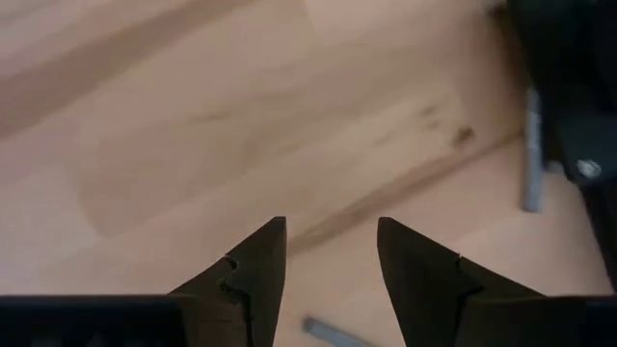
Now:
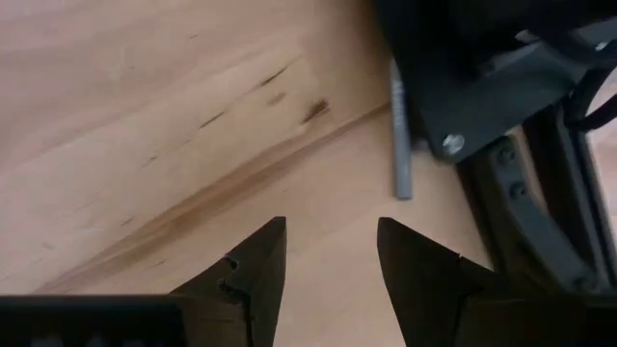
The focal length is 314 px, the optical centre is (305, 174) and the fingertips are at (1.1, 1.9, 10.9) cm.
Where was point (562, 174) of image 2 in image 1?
out of view
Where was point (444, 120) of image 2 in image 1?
[581, 147]
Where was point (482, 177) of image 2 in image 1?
[610, 200]
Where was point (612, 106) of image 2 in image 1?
out of view
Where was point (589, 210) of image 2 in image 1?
out of view
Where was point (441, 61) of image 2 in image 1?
[582, 97]
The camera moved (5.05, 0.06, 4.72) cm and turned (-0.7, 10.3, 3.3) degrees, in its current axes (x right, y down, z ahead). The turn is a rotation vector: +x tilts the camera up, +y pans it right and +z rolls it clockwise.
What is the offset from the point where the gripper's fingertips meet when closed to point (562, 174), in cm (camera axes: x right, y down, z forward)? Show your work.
In image 1: out of view, so can't triangulate
Estimated depth ~ 17.7 cm
Right of the camera ~ 14.7 cm
Down from the camera ~ 0.0 cm
From the fingertips = (right, down, depth) - fingertips = (14.7, 0.0, 17.7) - (1.1, 1.9, 10.9) = (13.6, -1.9, 6.8) cm
If I closed now, would that point be between the fingertips? no
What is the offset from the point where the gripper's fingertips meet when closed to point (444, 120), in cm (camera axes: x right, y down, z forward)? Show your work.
In image 1: (581, 147)
Lens distortion: small
Without the rotation = (581, 147) rotated by (0.7, -10.3, -3.3) degrees = (492, 134)
Disparity in x = 492 - 444 = 48 px
Pixels from centre = 492 - 305 = 187 px
Depth = (focal length * move right - pixels from centre * move ahead) / disparity = (314 * 5.05 - 187 * 4.72) / 48 = (1585.7 - 882.64) / 48 = 703.06 / 48 = 14.6 cm
Right of the camera = (x - centre x) * depth / focal length = (444 - 305) * 14.6 / 314 = 6.5 cm
Down from the camera = (y - centre y) * depth / focal length = (120 - 174) * 14.6 / 314 = -2.5 cm
From the fingertips = (right, down, depth) - fingertips = (6.5, -2.5, 14.6) - (1.1, 1.9, 10.9) = (5.4, -4.4, 3.7) cm
If I closed now, would that point be between the fingertips? no
